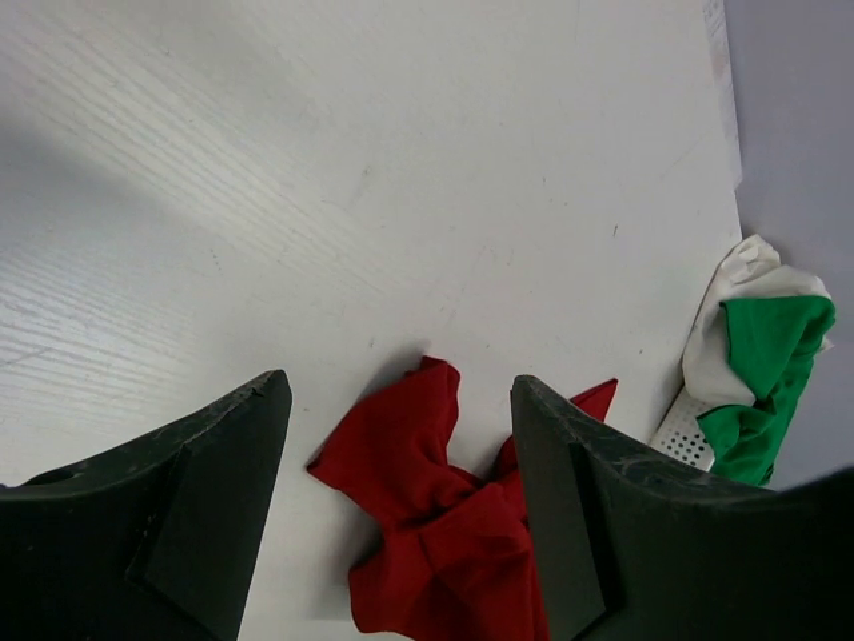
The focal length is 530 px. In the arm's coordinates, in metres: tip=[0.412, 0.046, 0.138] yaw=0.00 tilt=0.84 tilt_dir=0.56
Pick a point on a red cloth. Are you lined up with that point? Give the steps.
Red cloth: pixel (451, 574)
Where the gripper would land if lowered vertically: (217, 273)
Offset right in the picture ~ 0.122 m
Offset up in the picture ~ -0.272 m
Picture right, in the arm's axes = (cos(yaw), sin(yaw)) = (cos(0.00), sin(0.00)) = (1.000, 0.000)
Picture up, in the arm's axes = (-sin(yaw), cos(yaw)) = (0.000, 1.000)
Move = offset right * picture right + offset up * picture up = 0.122 * (1.000, 0.000) + (-0.272) * (0.000, 1.000) = (0.122, -0.272) m
Target = tip + move = (0.412, 0.046) + (0.122, -0.272) = (0.534, -0.226) m
Length of the move = sqrt(0.122**2 + (-0.272)**2) = 0.298 m
Lined up (within 0.02 m)? 0.298 >= 0.02, so no
